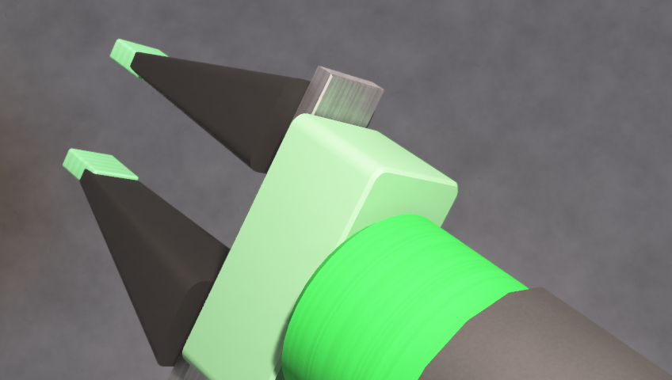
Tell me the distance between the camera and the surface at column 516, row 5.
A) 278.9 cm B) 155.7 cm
B)
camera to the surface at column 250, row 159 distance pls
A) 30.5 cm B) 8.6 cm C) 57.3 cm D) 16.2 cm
A)
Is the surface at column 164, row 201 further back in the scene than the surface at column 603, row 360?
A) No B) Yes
B)
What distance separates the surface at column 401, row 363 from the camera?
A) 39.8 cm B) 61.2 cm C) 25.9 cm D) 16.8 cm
C)
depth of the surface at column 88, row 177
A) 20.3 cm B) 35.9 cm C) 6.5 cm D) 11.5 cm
B)
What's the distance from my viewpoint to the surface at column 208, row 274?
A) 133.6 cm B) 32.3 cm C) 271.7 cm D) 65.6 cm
B)
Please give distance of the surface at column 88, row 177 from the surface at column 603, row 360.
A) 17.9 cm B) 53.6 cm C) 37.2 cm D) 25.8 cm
A)
